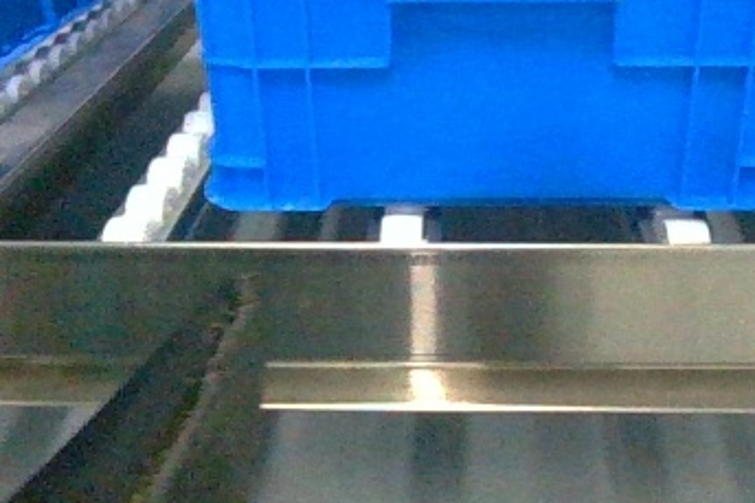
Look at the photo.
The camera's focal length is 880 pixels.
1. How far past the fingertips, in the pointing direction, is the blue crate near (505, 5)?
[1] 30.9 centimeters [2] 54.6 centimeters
[1]
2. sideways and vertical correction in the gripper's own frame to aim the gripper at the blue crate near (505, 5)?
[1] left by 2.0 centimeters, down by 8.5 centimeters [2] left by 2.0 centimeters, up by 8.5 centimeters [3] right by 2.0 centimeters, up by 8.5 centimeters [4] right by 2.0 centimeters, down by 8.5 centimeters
[4]
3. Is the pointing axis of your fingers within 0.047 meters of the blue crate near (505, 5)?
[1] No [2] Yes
[1]
